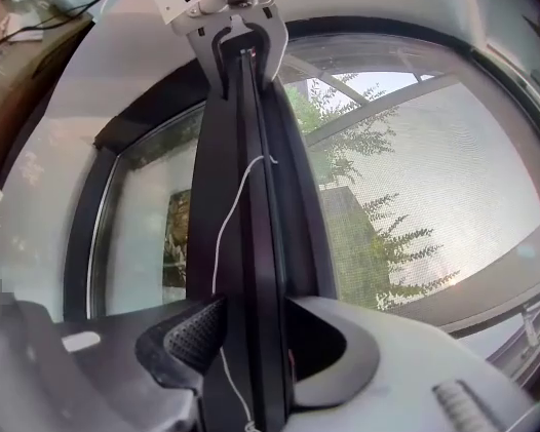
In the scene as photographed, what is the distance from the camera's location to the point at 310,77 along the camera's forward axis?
34.8 centimetres

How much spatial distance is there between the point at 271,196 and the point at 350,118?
1.791 feet

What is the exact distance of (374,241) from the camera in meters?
0.38

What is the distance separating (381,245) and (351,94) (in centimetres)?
45.5

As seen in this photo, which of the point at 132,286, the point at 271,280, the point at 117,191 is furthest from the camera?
the point at 117,191

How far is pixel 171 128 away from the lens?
0.42 m

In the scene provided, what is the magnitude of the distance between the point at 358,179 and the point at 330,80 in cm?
29.9

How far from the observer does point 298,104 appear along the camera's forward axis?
1.470ft

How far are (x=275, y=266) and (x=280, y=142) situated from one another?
10.5 cm

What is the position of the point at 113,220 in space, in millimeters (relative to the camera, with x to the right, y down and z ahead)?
(-598, 14, 430)

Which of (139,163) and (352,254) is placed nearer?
(352,254)

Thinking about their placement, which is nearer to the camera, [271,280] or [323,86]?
[271,280]

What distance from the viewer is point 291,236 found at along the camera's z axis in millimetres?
111

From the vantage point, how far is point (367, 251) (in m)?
0.39

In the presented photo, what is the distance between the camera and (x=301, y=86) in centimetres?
38.5

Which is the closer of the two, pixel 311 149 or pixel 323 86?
pixel 323 86

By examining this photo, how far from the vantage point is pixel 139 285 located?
36.8cm

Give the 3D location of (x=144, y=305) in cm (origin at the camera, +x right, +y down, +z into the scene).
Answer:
(-38.3, 27.9, 35.1)

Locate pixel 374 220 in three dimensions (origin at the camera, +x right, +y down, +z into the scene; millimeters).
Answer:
(289, 11, 394)

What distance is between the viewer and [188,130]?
16.66 inches

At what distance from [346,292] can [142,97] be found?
2.714 ft

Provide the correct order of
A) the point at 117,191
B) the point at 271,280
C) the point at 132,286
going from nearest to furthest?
the point at 271,280 < the point at 132,286 < the point at 117,191

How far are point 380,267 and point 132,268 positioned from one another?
739 millimetres
